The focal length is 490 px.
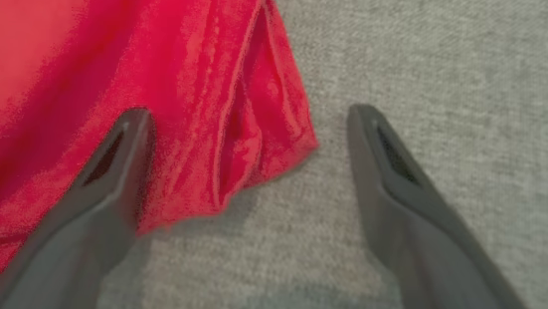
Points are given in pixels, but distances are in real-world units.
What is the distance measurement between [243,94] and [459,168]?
0.154ft

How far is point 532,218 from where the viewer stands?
0.10 metres

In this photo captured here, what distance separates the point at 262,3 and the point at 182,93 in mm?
28

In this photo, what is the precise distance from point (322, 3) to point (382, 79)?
0.078 ft

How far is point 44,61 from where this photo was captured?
95 mm

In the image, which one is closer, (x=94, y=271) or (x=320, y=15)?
(x=94, y=271)

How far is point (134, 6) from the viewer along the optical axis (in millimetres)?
107

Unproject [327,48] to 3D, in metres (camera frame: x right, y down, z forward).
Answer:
(0.013, -0.025, 0.113)

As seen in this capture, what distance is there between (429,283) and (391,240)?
0.01 metres

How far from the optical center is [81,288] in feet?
0.24

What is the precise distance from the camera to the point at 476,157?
0.347 feet

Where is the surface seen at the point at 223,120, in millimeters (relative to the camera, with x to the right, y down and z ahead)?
(-10, -7, 99)

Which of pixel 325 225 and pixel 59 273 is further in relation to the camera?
pixel 325 225

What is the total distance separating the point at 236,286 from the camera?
0.10 m

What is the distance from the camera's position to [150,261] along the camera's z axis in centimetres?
10.0

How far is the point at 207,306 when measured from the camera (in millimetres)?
97

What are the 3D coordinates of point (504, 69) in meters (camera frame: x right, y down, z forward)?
(0.051, -0.019, 0.112)

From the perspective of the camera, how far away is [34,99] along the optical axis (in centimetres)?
9.4

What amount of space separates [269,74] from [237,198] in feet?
0.09

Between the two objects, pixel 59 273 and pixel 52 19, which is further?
pixel 52 19

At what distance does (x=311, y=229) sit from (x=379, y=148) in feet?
0.07
